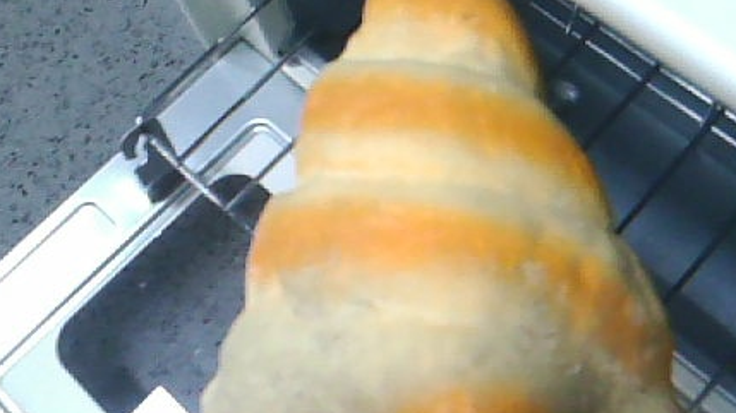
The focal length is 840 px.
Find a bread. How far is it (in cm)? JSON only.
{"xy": [446, 280], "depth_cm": 10.7}
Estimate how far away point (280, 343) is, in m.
0.111
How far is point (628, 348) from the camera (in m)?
0.120
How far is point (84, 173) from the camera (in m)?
0.331
